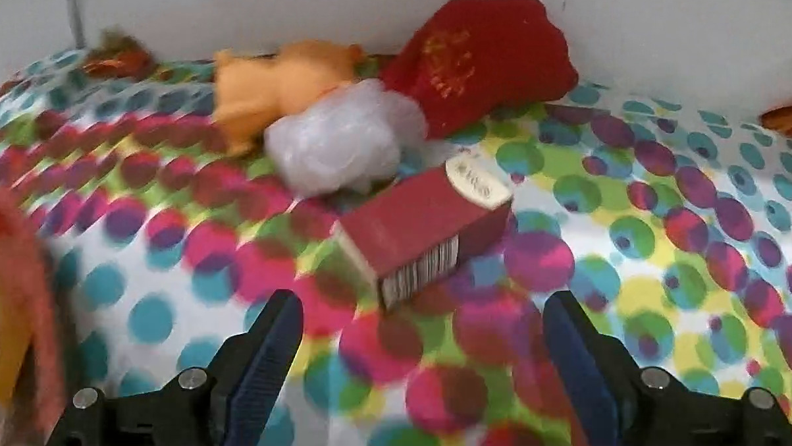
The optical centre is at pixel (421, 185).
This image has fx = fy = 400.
Output the position of the red pouch relative to the camera: x, y, z in m, axes x right, y down, z forward. -> (0.026, -0.054, 0.180)
Please state where the white crinkly plastic wad is relative to the camera as three numbers (x, y, z) in m, using axes x right, y down, z forward. -> (-0.033, -0.017, 0.149)
Assuming the axes x right, y down, z forward, what is the location of the orange toy in m relative to the camera? -> (-0.075, -0.045, 0.174)
